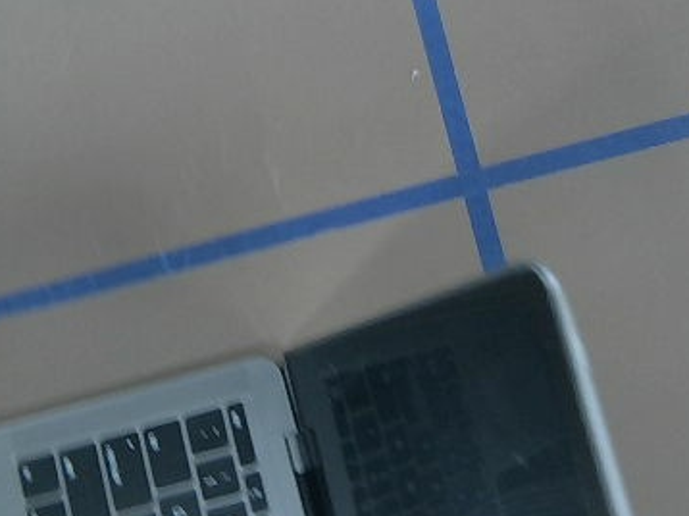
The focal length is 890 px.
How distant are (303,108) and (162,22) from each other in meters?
0.076

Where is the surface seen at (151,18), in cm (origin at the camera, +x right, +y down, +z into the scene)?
(-8.7, -10.8, 40.3)

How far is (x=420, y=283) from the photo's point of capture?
0.376 m

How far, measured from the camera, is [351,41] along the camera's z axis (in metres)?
0.389

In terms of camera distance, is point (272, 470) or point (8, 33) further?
point (8, 33)

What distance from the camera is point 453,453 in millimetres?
306

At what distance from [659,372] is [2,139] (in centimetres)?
30.3

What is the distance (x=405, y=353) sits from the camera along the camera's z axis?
0.315 metres

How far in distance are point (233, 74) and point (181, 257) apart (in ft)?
0.275

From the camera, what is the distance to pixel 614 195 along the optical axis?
0.368 m

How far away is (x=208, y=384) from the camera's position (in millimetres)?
376

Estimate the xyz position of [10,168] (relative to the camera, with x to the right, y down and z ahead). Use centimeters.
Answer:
(-15.0, -4.0, 40.7)

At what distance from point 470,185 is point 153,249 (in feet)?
0.462

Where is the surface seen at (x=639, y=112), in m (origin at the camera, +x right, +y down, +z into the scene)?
(0.124, -0.061, 0.369)

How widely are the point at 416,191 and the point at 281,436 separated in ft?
0.383

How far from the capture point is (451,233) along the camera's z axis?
376 mm

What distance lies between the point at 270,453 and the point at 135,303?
0.089m

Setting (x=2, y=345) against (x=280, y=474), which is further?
(x=2, y=345)

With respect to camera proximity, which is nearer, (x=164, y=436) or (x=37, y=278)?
(x=164, y=436)

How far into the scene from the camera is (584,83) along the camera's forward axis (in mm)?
373

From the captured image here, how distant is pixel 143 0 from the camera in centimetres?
40.5
